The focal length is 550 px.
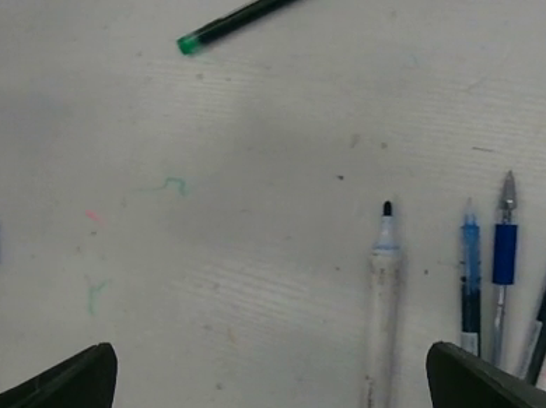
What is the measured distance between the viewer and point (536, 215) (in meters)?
0.263

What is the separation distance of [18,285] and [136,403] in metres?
0.113

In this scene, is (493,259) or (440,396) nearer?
(440,396)

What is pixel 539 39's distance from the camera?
264 mm

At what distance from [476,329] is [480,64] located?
0.421 ft

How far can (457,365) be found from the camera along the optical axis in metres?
0.122

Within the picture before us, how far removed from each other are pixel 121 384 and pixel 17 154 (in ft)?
0.537

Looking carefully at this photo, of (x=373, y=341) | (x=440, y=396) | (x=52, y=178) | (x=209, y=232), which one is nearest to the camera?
(x=440, y=396)

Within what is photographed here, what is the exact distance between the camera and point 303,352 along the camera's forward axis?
300 millimetres

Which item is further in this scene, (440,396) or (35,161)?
(35,161)

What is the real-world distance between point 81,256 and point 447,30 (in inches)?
9.73

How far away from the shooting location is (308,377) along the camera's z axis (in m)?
0.299

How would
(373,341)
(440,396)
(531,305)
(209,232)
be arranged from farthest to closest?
(209,232) → (373,341) → (531,305) → (440,396)

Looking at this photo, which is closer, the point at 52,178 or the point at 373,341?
the point at 373,341

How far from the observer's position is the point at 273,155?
30.6 centimetres

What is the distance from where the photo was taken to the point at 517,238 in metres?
0.265

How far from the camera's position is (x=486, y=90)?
27.1 centimetres

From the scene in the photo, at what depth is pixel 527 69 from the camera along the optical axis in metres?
0.266

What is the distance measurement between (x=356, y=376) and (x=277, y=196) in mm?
107

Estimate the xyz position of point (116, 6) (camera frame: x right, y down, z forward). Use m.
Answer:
(-0.092, -0.116, 0.337)

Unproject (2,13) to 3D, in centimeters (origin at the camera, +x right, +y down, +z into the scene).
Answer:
(-17.3, -12.1, 36.5)

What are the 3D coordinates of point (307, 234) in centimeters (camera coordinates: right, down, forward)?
(1.9, 1.7, 30.0)

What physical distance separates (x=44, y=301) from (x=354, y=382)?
20.8 centimetres
